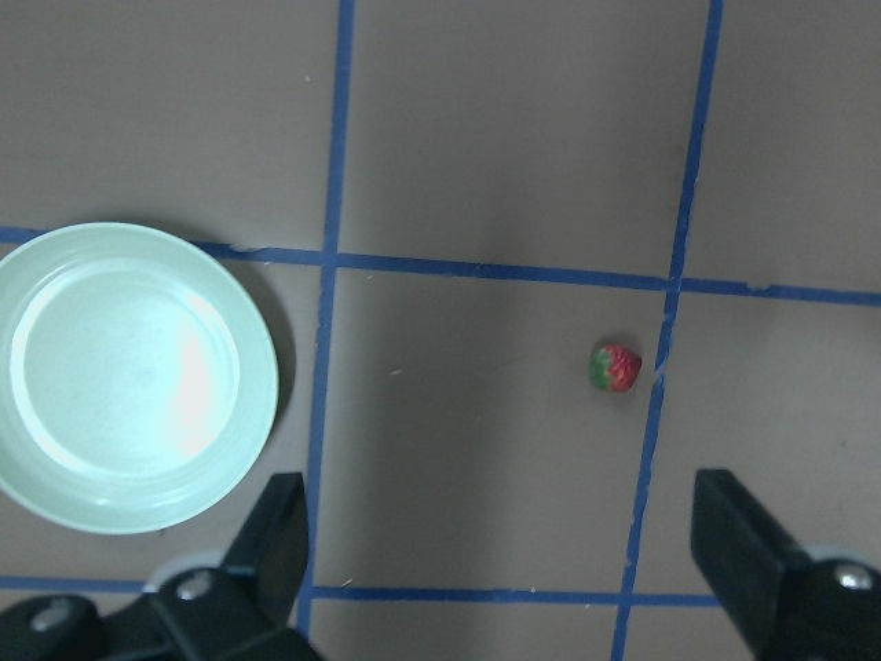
Input: What's the left-right separation from the fingertips to the plate near (139, 371), in m? Roughly is fine. Digits only. Positive means right.
Output: -0.22
Input: How far away from the viewer does the plate near (139, 371) sit, in m? Roughly is fine. Digits only.
Output: 0.42
